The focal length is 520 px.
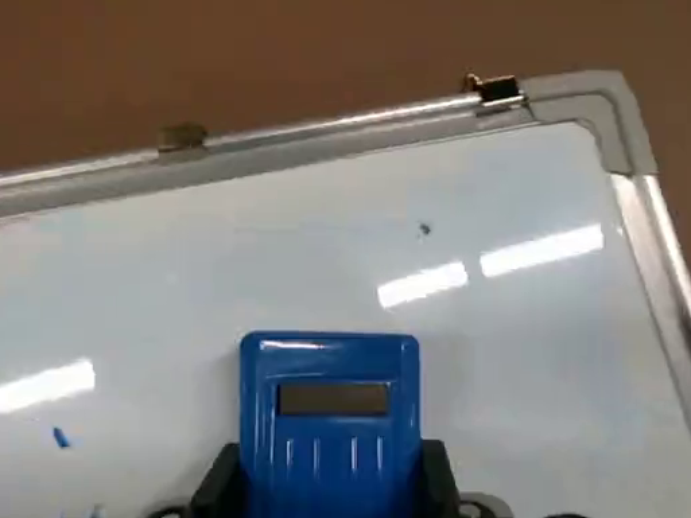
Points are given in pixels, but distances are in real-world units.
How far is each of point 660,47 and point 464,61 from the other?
0.296 ft

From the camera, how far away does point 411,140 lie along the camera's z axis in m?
0.198

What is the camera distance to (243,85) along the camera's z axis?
8.25 inches

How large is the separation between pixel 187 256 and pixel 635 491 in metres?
0.177

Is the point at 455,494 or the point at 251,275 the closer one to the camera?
the point at 455,494

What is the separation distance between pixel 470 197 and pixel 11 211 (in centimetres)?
16.2

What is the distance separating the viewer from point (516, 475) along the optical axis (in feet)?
0.573

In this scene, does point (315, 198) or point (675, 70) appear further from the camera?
point (675, 70)

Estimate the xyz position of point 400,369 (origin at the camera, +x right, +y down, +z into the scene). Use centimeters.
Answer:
(1.5, 3.0, 13.9)

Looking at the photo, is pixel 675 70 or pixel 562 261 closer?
pixel 562 261

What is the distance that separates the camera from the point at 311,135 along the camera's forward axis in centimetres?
19.3

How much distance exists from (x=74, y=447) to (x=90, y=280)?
0.055 m

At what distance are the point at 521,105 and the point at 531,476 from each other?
13.8cm

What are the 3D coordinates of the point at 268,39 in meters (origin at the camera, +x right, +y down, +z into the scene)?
(-0.031, -0.089, 0.215)

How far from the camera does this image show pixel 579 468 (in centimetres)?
17.6

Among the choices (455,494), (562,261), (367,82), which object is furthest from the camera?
(367,82)

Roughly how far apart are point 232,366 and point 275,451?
0.050 m

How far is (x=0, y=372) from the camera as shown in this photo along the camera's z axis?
172mm

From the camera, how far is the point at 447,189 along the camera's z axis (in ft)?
0.638

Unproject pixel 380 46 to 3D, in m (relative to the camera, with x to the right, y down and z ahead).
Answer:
(0.015, -0.088, 0.218)

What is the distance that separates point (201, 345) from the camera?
0.584ft

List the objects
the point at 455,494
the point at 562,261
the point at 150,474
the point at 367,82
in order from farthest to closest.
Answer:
the point at 367,82, the point at 562,261, the point at 150,474, the point at 455,494

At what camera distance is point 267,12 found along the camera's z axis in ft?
0.716
